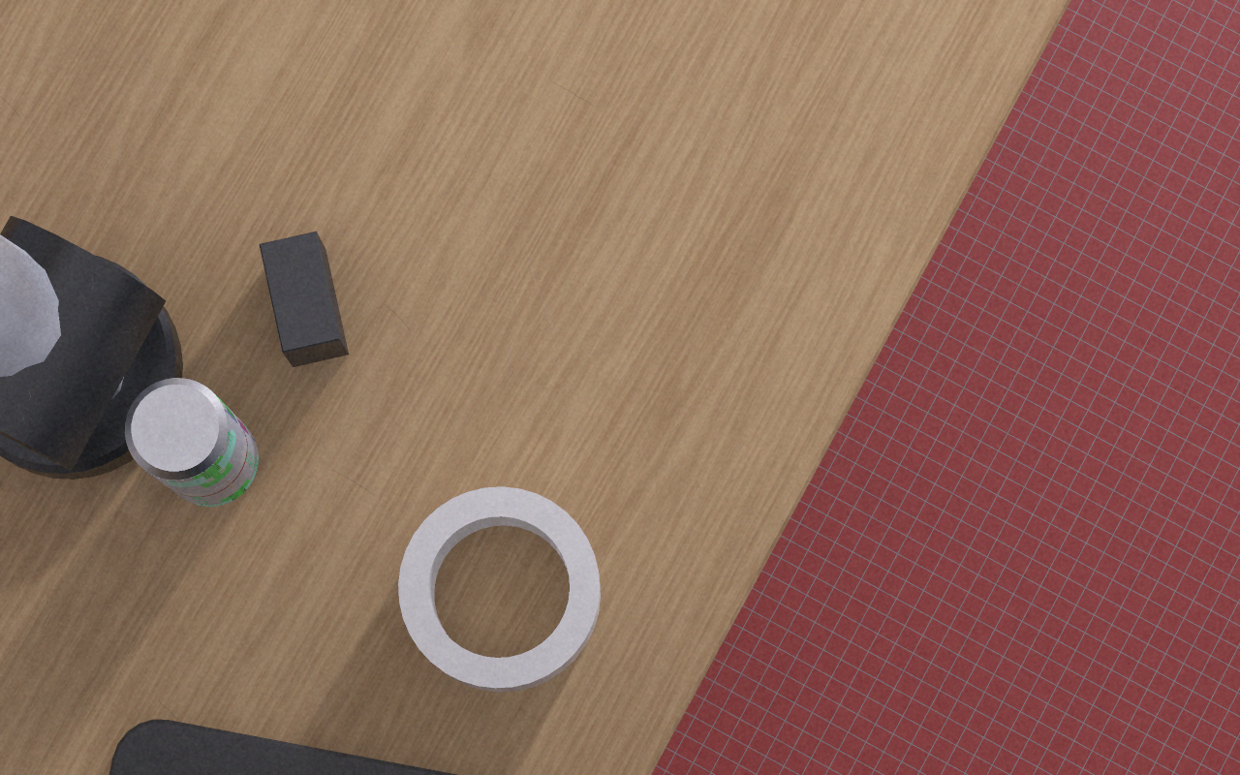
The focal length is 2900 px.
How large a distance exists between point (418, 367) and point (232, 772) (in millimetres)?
246

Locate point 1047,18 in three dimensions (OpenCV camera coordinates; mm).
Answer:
(244, -210, 1655)

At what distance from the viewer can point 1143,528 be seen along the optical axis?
2282 mm

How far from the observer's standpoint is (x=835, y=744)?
2257mm

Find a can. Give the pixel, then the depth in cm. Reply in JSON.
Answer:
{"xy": [191, 442], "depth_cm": 148.4}

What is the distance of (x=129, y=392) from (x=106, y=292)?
10.3cm

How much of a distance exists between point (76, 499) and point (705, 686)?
0.766 meters

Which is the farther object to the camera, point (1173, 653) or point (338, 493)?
point (1173, 653)

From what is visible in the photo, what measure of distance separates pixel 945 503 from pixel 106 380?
3.072ft

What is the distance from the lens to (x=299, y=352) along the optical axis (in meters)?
1.584

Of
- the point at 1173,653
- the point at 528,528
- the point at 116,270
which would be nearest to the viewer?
the point at 116,270

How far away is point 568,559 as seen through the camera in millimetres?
1561

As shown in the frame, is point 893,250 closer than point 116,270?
No

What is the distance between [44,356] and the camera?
1489 millimetres

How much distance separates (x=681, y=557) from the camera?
1.609 meters

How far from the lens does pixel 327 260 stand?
1.630 metres

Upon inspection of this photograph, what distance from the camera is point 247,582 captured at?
1.608 metres

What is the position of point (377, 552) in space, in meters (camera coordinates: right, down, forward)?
(-0.135, 0.092, 1.610)
